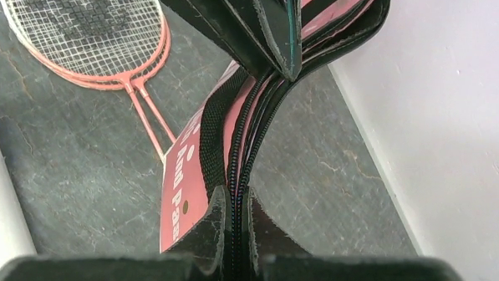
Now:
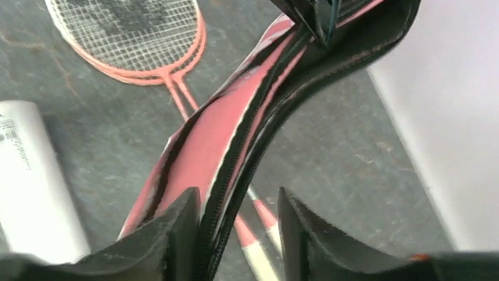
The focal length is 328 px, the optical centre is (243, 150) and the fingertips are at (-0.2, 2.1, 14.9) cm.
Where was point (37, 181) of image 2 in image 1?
out of view
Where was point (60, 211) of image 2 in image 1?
[5, 216]
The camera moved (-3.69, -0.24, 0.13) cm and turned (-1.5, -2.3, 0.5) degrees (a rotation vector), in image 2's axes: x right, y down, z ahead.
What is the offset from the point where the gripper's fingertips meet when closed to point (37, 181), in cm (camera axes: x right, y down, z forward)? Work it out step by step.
Same point in image 1: out of view, so can't triangulate
Estimated depth: about 32.3 cm
Right of the camera: about -20.6 cm
Down from the camera: about 3.0 cm
Offset = (right, down, depth) - fingertips = (-20.6, 3.0, 32.3) - (-0.2, 2.1, 14.9) = (-20.4, 0.9, 17.4) cm
Between the fingers? no
